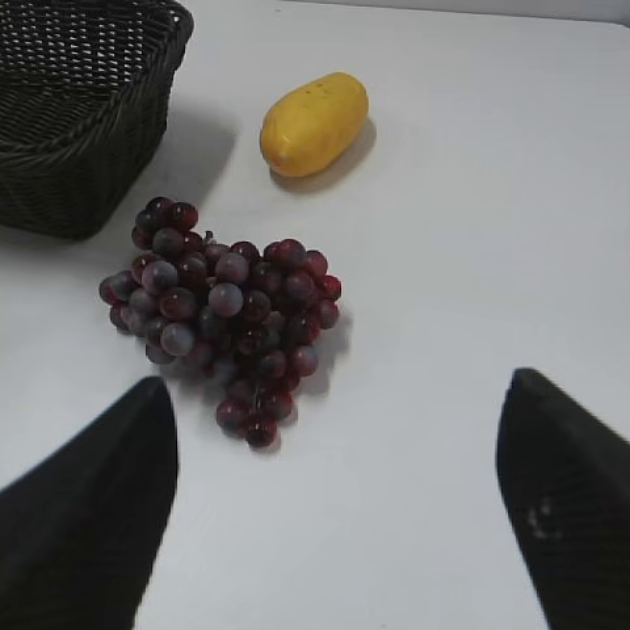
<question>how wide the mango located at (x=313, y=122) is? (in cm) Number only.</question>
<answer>6.3</answer>
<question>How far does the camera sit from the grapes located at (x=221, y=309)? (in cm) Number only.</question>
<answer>34.1</answer>
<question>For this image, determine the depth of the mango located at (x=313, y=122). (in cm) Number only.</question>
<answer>47.4</answer>
